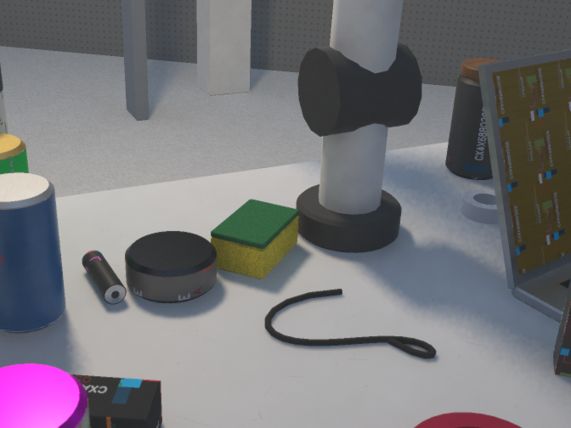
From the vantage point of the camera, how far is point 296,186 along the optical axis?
953 millimetres

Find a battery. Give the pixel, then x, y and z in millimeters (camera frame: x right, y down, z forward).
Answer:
(104, 277), at (-164, 57, 699)

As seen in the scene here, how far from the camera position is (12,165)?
695 millimetres

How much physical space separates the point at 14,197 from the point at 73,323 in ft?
0.417

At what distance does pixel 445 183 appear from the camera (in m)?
0.981

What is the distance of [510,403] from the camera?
1.938 feet

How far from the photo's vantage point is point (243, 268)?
746 millimetres

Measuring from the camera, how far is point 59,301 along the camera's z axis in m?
0.660

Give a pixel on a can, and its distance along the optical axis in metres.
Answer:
(18, 251), 0.614 metres

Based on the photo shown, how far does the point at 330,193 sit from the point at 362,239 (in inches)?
2.31

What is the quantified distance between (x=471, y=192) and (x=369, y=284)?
0.776 feet

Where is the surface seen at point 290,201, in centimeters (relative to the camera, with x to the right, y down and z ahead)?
(0.6, -1.5, 91.2)

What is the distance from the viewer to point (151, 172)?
2658 mm

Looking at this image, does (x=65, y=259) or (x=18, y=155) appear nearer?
(x=18, y=155)

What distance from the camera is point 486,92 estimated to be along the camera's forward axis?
27.68 inches

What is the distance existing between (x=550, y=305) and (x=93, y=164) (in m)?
2.219

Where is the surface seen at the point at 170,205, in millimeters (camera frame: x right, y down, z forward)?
(-133, -9, 887)
